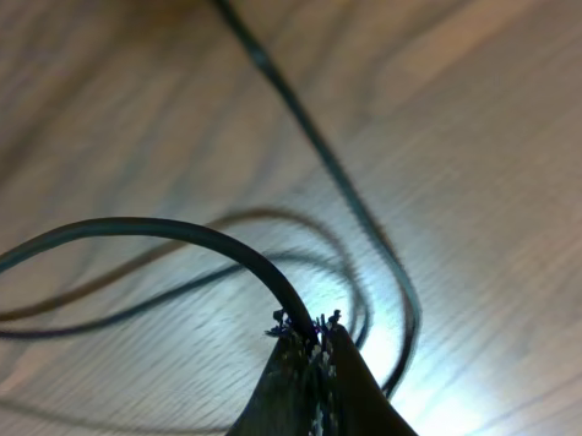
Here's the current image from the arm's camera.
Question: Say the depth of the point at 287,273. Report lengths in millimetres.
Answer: 186 mm

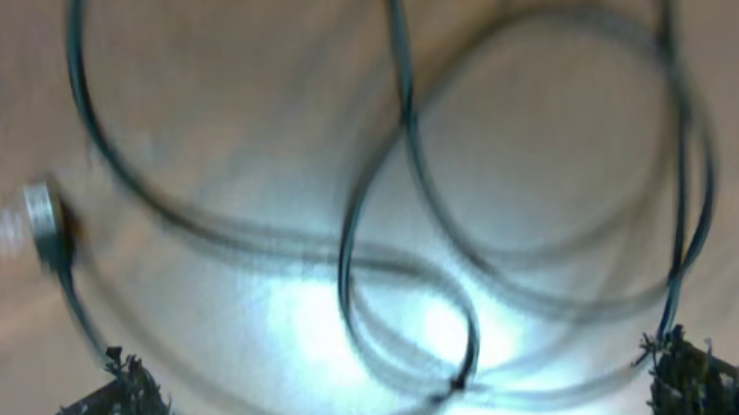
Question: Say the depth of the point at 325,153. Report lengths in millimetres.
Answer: 203 mm

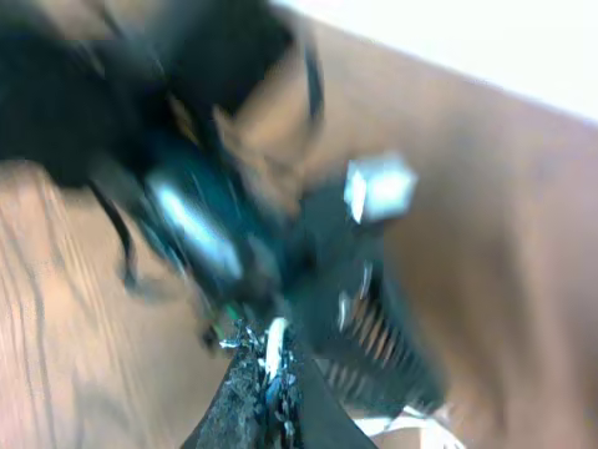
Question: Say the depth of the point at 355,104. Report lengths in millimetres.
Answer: 510 mm

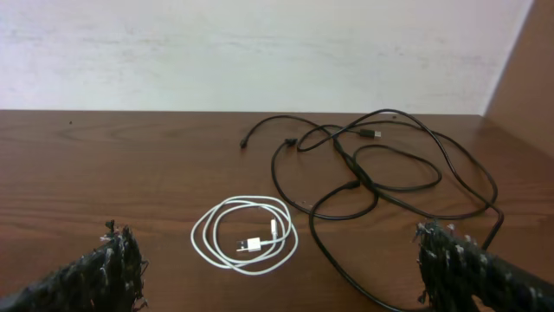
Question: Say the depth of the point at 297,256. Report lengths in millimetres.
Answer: 290 mm

